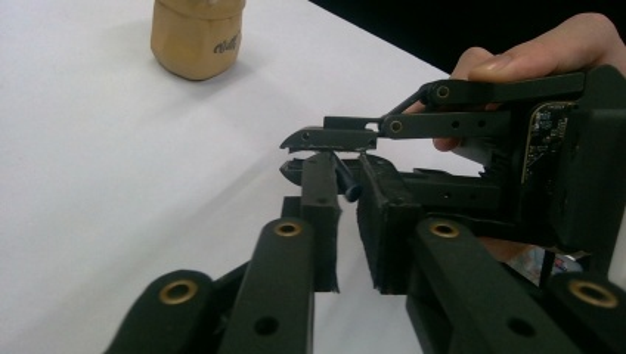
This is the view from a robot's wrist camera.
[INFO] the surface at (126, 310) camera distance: 16.8 centimetres.
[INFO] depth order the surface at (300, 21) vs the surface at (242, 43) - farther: The surface at (300, 21).
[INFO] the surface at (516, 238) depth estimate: 13.0 centimetres.
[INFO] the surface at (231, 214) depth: 22.2 centimetres.
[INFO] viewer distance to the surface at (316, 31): 43.6 centimetres.
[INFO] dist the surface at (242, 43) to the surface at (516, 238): 34.2 centimetres.
